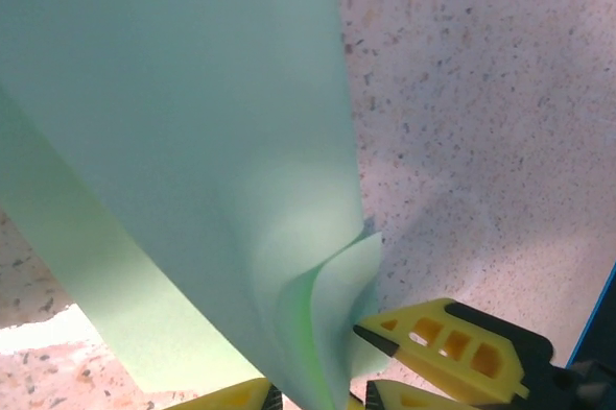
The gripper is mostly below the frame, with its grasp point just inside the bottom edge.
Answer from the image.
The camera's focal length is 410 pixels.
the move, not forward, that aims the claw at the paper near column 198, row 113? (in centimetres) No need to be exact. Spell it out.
Three centimetres to the left and six centimetres up

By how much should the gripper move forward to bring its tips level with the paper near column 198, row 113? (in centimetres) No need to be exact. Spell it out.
Four centimetres

